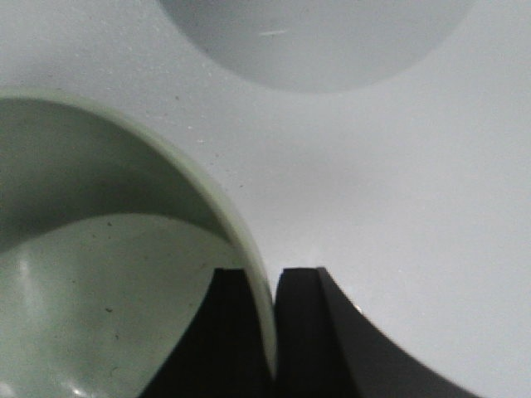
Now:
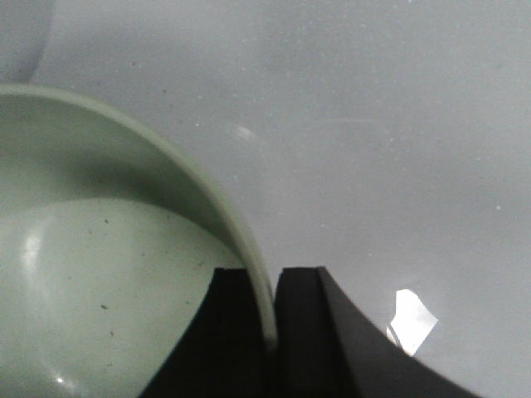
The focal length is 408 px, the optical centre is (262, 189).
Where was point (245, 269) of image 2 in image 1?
on the gripper
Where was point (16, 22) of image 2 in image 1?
out of view
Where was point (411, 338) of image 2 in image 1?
out of view
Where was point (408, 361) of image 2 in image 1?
on the gripper
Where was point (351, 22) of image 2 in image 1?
out of view
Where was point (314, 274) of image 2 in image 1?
on the gripper
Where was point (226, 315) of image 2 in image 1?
on the gripper
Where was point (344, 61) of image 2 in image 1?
out of view
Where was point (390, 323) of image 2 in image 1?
out of view
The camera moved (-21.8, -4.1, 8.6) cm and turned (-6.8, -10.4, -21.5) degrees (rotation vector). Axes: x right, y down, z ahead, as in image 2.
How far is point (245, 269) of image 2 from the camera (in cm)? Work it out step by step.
In image 1: it moves with the camera, so can't triangulate
Depth by eye ~ 10.7 cm
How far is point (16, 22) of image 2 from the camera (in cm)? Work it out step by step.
In image 1: out of view, so can't triangulate
Depth by eye ~ 15.8 cm
